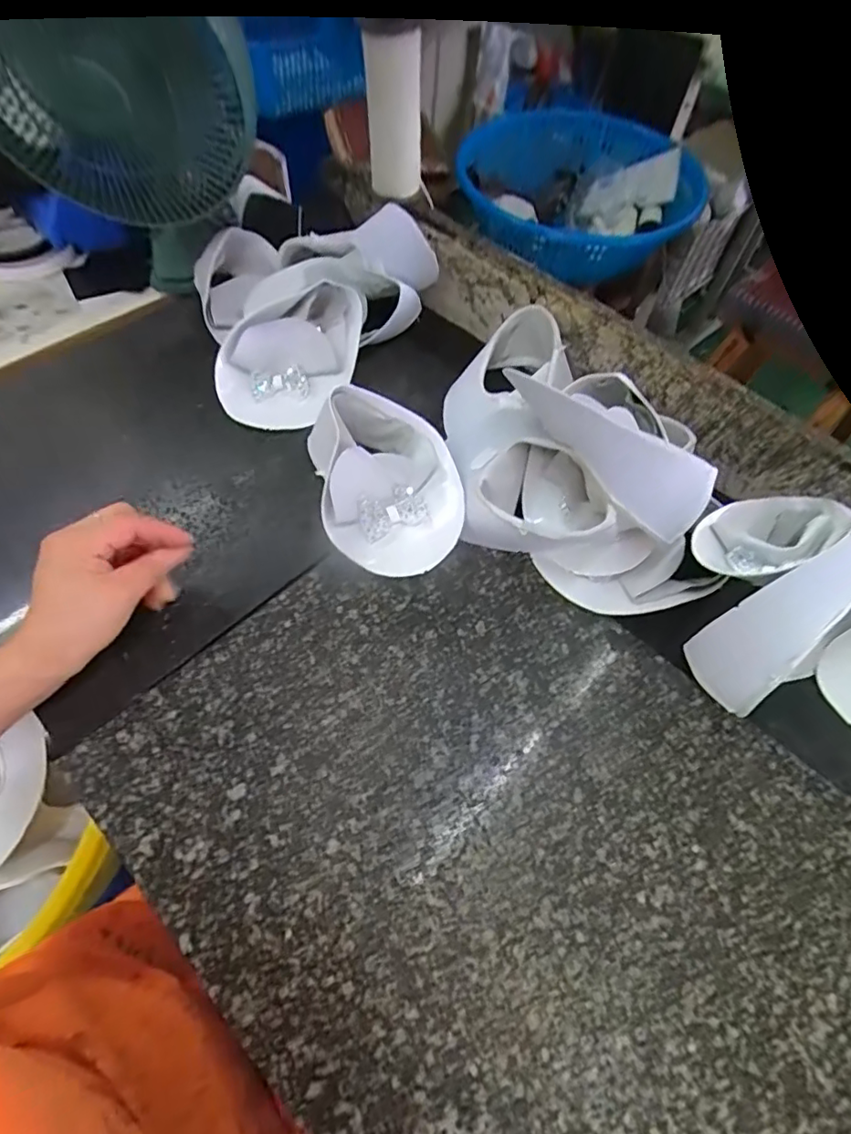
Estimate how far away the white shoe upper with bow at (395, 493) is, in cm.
46.7
